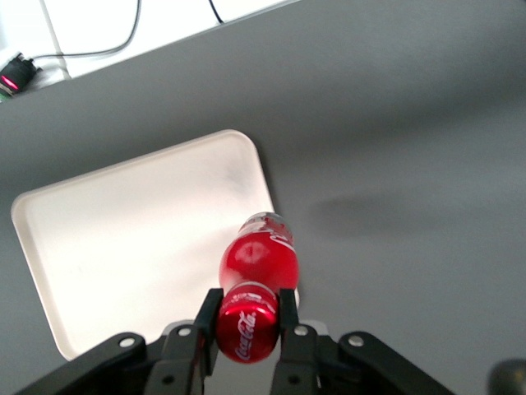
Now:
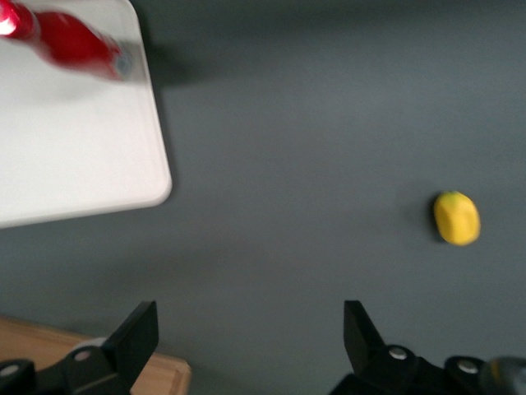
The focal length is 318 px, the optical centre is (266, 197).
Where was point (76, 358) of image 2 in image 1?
on the gripper
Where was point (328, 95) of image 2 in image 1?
[452, 189]
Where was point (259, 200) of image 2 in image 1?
[390, 306]
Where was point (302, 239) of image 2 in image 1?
[444, 344]
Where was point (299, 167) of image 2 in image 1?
[430, 267]
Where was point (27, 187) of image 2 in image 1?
[165, 312]
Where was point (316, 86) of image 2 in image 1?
[438, 183]
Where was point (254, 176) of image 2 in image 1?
[382, 282]
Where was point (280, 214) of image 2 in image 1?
[415, 318]
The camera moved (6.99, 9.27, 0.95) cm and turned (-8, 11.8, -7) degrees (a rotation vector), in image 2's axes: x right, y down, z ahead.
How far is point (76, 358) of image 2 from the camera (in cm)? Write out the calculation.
Match in image 1: it moves with the camera, so can't triangulate
Depth by eye ≈ 9.5 cm
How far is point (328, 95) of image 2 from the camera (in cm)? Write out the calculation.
Match in image 1: (452, 189)
Lens distortion: small
Without the rotation = (452, 189) rotated by (8, -11.8, 7) degrees = (376, 164)
Disparity in y = 164 - 95 = 69 px
Pixels from centre = 164 - 197 = -33 px
Depth = (focal length * move down - pixels from centre * move ahead) / disparity = (318 * 9.27 - (-33) * 0.95) / 69 = (2947.86 - (-31.35)) / 69 = 2979.21 / 69 = 43.2 cm
